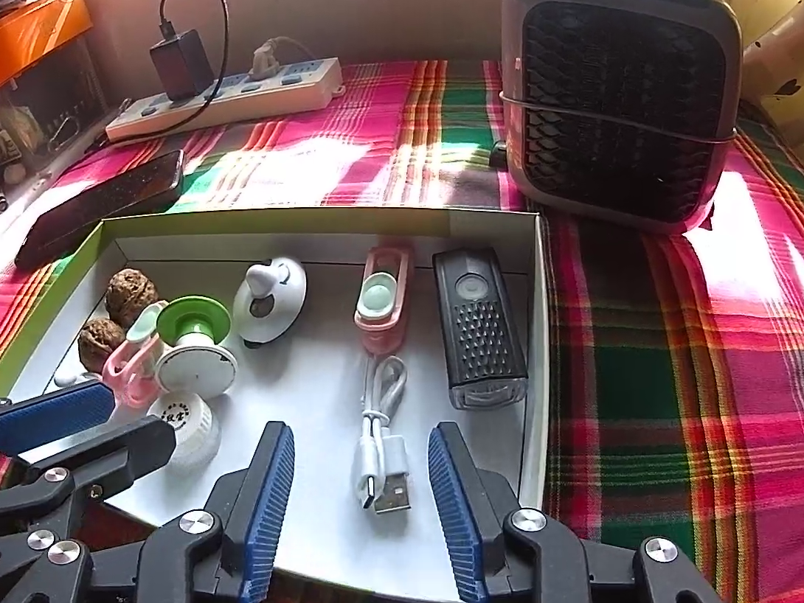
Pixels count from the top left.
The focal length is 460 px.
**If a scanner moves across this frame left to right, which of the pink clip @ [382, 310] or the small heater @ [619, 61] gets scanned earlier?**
the pink clip

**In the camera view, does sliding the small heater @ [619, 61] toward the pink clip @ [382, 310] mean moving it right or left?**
left

